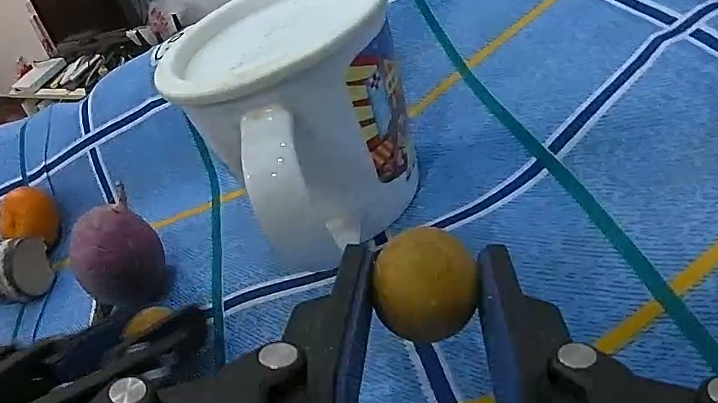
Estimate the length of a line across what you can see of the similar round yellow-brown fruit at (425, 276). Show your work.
Real size: about 2.8 cm
Opposite edges: (425, 226), (425, 342)
Size in pixels = 342 - 226 = 116 px
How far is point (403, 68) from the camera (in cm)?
28.5
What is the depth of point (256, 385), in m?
0.07
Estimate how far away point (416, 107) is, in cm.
26.4
